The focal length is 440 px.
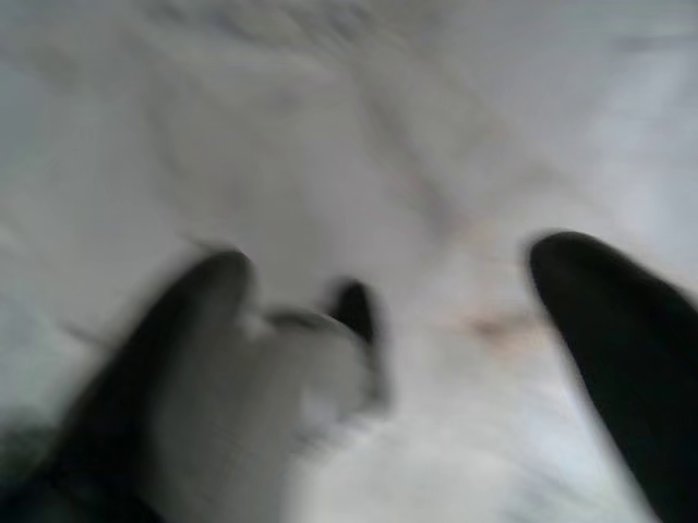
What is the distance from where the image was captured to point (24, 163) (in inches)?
33.72

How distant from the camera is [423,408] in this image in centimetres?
62.1

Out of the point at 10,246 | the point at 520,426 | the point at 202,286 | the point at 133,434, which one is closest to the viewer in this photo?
the point at 133,434

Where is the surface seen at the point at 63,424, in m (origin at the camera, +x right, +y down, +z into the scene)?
(-0.040, 0.023, 0.061)

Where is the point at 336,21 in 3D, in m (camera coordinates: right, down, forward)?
(-0.019, -0.332, 0.621)

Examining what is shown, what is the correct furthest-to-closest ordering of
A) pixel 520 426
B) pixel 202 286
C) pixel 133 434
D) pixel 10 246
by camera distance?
pixel 10 246, pixel 520 426, pixel 202 286, pixel 133 434

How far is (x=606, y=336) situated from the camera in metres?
0.076

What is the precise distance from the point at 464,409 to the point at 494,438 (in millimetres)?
57

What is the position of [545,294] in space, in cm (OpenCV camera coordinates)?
(4.2, 0.8, 9.4)

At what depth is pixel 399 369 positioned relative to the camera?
2.046 feet

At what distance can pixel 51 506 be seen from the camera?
0.052 meters

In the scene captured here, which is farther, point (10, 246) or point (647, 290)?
point (10, 246)

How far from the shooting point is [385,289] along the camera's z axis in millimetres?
624

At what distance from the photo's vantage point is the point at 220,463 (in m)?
0.090

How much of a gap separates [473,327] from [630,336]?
55.8cm

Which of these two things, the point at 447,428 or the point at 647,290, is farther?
the point at 447,428

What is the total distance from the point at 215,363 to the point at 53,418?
26 mm

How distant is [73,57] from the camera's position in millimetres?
846

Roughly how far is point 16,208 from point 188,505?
100.1 centimetres

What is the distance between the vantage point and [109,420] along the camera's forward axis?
0.200 ft

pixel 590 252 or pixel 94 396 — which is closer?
pixel 94 396

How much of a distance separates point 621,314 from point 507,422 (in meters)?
0.601
